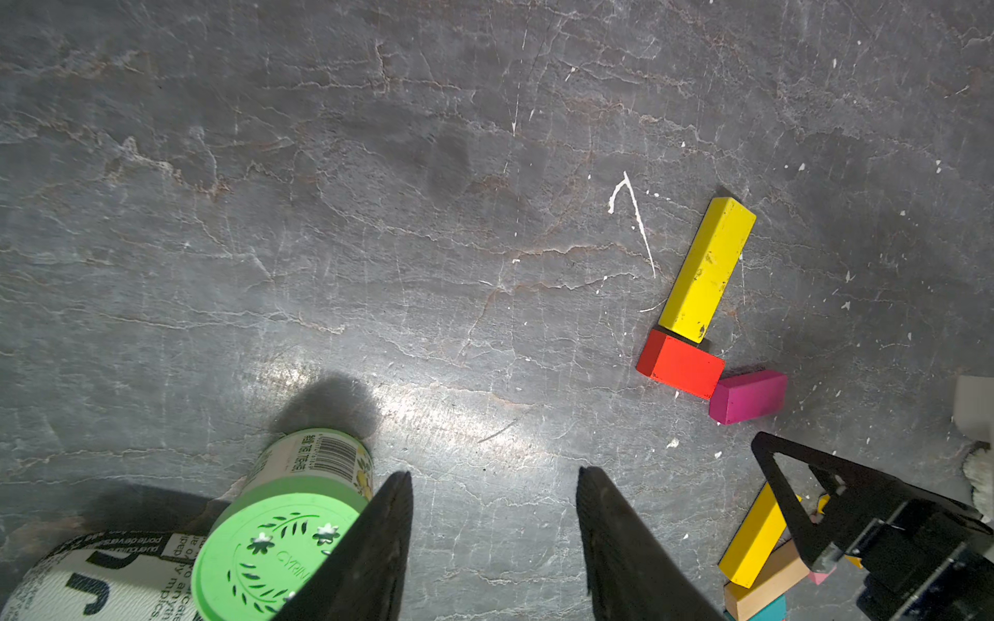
**Question:** Which of the short yellow block @ 764,525 and the short pink block @ 747,397 has the smaller distance to the fingertips?
**Answer:** My pick is the short pink block.

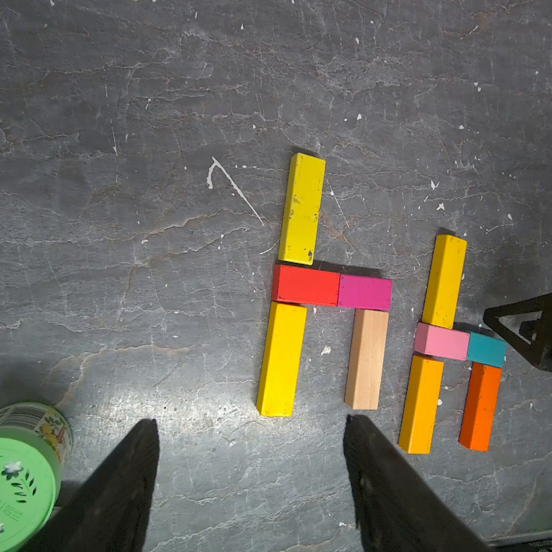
**Question:** Which of the long yellow block @ 282,353 and the orange block @ 481,399 has the smaller distance to the fingertips?
**Answer:** My pick is the long yellow block.

